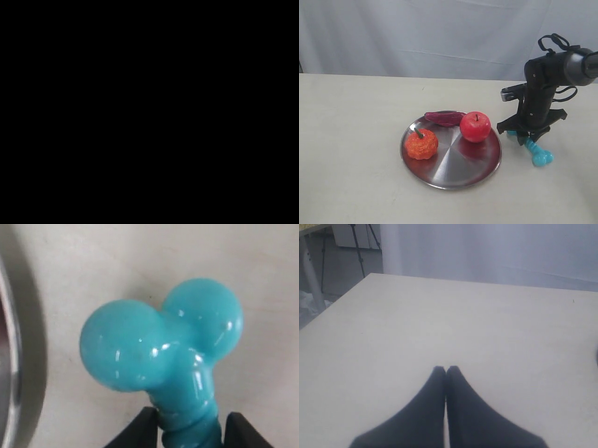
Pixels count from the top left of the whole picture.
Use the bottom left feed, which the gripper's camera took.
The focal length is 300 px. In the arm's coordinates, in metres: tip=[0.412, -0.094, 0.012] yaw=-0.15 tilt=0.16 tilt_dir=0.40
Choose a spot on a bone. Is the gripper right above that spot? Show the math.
Bone: pixel (161, 344)
Where the gripper would land: (189, 441)
Error right in the image ≈ -0.012 m
Error up in the image ≈ 0.042 m
Image right, in the arm's axes = (cos(yaw), sin(yaw)) = (cos(-0.15), sin(-0.15)) = (0.989, -0.149)
Image up, in the arm's axes = (-sin(yaw), cos(yaw)) = (0.149, 0.989)
Move = error right * image right + error up * image up = -0.012 * (0.989, -0.149) + 0.042 * (0.149, 0.989) = (-0.006, 0.043) m
New position = tip + move = (0.412, -0.094) + (-0.006, 0.043) = (0.406, -0.051) m
Distance to move = sqrt((-0.006)^2 + 0.043^2) = 0.043 m
Lined up (within 0.02 m)? 0.043 >= 0.02, so no
